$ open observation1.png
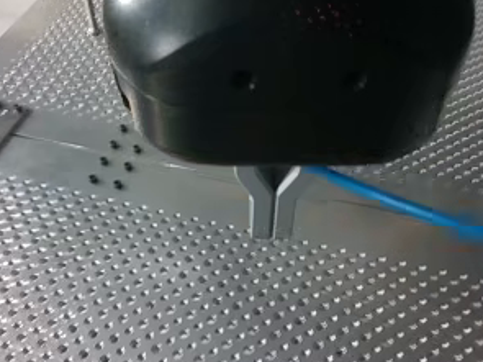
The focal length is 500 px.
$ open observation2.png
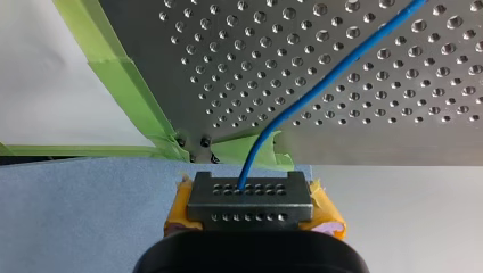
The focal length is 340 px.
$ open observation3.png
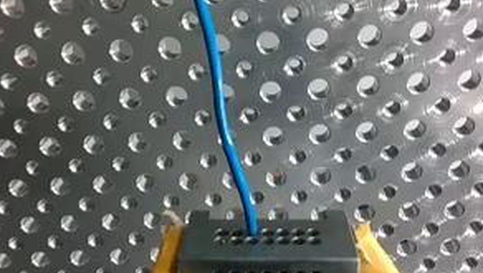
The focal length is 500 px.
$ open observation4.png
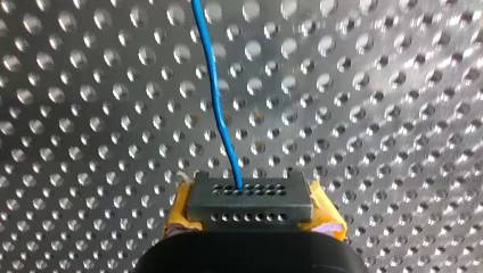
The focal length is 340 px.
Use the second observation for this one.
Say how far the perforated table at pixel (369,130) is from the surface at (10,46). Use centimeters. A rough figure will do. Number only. 34
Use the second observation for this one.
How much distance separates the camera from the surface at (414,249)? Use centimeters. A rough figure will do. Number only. 51
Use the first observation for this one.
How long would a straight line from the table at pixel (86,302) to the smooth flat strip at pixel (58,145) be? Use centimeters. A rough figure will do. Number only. 23
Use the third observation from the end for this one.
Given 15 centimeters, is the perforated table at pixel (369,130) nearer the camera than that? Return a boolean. False
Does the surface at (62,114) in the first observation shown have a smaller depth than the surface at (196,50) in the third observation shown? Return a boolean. False
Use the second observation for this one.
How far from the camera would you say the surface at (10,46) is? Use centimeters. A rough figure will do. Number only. 32
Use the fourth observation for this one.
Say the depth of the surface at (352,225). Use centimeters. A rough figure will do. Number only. 25
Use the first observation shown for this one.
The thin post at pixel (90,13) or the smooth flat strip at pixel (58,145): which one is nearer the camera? smooth flat strip
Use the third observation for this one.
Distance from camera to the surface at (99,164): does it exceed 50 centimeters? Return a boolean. False
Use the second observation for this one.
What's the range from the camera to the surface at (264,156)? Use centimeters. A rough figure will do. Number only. 34
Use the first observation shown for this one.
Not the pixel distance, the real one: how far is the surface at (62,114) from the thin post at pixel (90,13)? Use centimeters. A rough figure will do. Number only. 19
